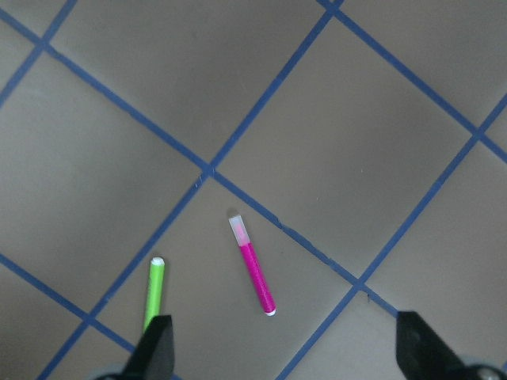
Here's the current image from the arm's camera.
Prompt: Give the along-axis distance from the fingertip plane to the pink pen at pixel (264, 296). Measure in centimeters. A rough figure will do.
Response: 29

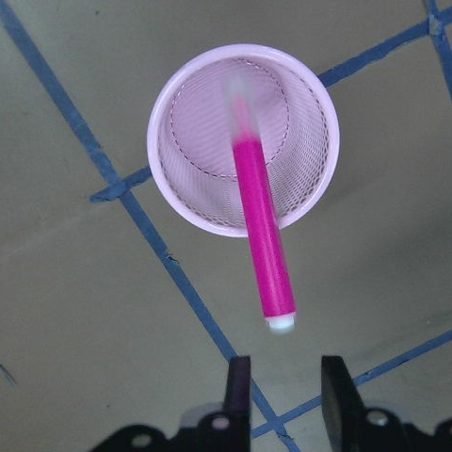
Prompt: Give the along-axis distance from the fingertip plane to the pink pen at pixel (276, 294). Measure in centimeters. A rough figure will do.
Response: 3

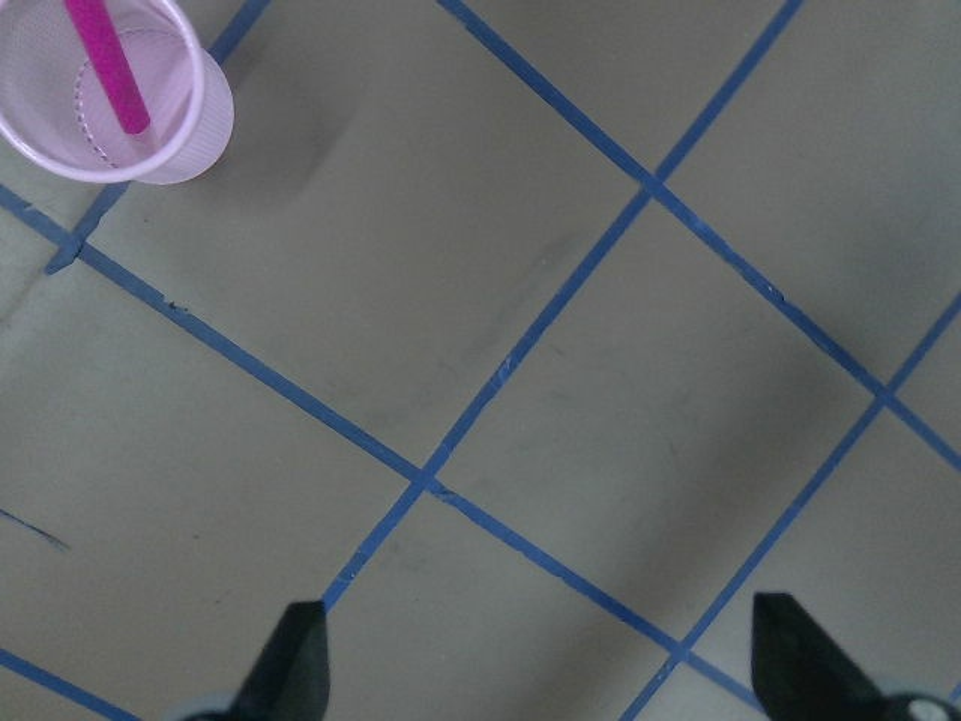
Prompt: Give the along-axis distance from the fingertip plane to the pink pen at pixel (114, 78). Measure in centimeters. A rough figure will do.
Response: 14

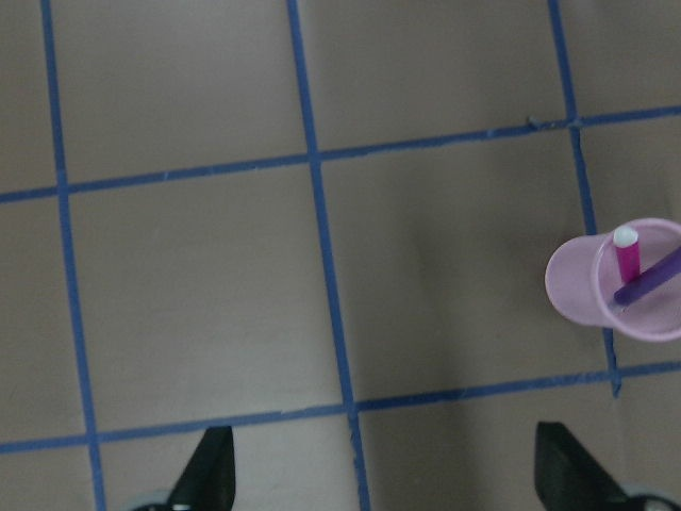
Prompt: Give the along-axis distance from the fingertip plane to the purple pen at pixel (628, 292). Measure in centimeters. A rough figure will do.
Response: 24

